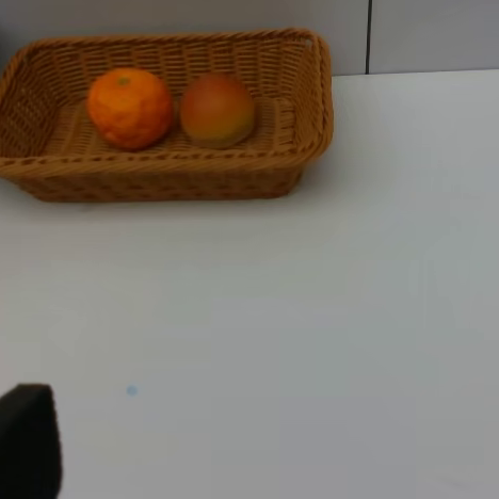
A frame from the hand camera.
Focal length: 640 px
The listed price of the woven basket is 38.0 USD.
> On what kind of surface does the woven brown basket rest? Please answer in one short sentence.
The basket rests on a flat white surface.
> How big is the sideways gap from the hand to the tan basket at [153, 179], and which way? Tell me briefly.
Should be 0.106 metres left.
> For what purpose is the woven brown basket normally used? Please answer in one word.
Storage
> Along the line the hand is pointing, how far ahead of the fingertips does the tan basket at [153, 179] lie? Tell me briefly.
Around 0.413 metres to go.
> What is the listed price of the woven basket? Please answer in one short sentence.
The listed price of the woven basket is 38.0 USD.
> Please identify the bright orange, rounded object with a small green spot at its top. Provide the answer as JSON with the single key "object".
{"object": "mandarin orange"}
